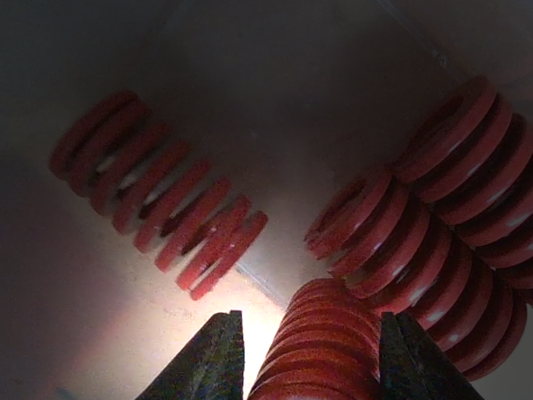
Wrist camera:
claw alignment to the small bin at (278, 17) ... left by 9mm / up by 57mm
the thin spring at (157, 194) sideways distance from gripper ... left by 39mm
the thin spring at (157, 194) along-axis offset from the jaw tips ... 27mm
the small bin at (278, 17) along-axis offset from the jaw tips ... 54mm
